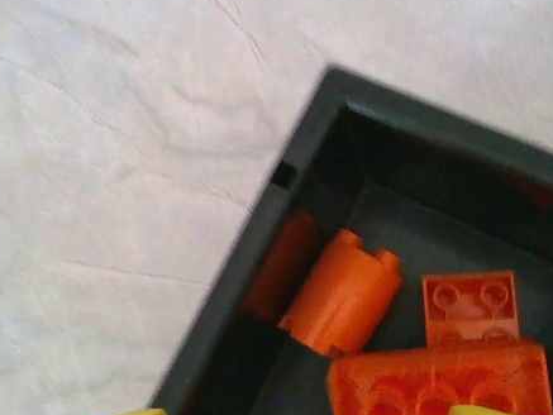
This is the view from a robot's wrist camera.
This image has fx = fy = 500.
**Question:** In this picture, how far from the camera is the point at (390, 125)? Round it.
**Answer:** 14cm

**Question:** If I'm looking through this camera, how far away is the point at (319, 262)? Round it.
**Answer:** 18cm

**Question:** Tell me how far into the scene the black bin @ (506, 153) sits, measured from the camera. Round it.
**Answer:** 12cm

**Question:** So is the point at (58, 286) further from the camera than 16cm, would you say? Yes or no?
**Answer:** yes

**Question:** Estimate the true distance between the point at (420, 408) and the black bin @ (506, 153). Round it.
**Answer:** 8cm

**Question:** Report the depth value at the point at (200, 57). Round it.
**Answer:** 25cm

